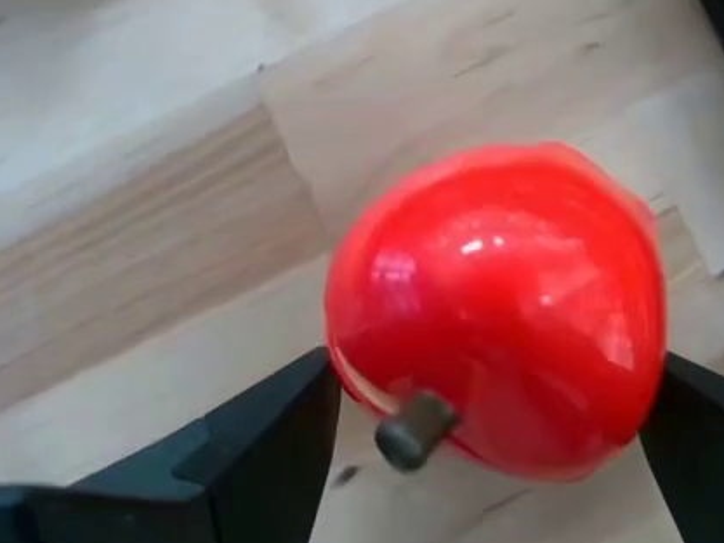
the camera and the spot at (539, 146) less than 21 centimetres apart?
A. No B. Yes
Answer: B. Yes
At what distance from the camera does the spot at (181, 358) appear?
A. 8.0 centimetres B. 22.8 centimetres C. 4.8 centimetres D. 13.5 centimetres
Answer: D. 13.5 centimetres
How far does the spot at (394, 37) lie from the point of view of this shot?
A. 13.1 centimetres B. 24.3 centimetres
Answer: A. 13.1 centimetres
